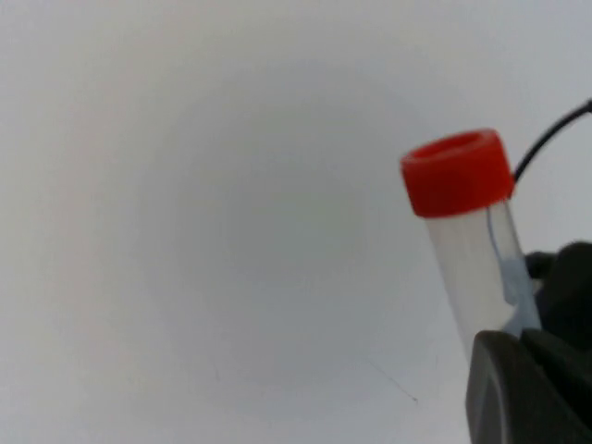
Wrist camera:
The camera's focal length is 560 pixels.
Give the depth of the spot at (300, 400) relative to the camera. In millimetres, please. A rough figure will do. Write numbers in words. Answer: six hundred fifty-five millimetres
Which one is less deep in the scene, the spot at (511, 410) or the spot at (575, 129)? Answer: the spot at (511, 410)
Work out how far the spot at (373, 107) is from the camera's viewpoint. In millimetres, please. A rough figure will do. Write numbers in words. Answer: five hundred eighty-eight millimetres
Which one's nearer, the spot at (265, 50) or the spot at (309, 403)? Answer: the spot at (265, 50)
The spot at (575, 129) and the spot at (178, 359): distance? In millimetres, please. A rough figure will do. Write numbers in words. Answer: five hundred millimetres
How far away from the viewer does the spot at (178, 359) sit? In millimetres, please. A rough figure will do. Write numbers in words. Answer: six hundred sixteen millimetres
